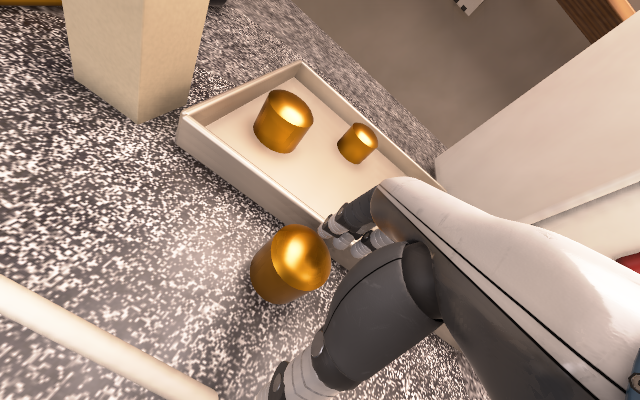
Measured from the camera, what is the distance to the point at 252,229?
1.061ft

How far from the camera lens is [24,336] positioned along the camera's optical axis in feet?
0.565

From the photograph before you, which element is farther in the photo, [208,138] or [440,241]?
[208,138]

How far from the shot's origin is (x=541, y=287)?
0.062 m

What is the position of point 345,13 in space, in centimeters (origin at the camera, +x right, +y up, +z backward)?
(15.9, 116.5, -146.1)

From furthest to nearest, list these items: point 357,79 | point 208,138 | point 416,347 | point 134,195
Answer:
point 357,79 > point 416,347 > point 208,138 > point 134,195

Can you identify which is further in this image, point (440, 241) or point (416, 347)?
point (416, 347)

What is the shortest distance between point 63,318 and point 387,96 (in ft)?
3.816

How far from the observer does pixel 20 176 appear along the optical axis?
218mm

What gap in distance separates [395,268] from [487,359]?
0.125ft

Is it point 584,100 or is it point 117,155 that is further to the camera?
point 584,100

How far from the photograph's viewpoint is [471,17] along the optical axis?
130.0 cm

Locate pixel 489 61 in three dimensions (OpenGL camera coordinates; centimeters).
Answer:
(100.7, 82.3, -138.9)

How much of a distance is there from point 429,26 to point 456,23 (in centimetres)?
14.1

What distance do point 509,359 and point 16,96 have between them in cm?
44.5

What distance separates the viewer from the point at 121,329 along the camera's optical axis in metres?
0.202

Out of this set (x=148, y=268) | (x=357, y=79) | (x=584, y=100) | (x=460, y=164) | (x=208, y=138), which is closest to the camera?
(x=148, y=268)

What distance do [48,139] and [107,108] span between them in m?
0.077

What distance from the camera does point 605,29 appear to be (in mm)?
959

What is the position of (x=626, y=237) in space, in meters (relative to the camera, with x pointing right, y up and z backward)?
(0.500, -0.061, -0.382)

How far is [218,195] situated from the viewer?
0.322 metres

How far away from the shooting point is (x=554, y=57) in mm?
1295

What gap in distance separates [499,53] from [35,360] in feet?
6.467
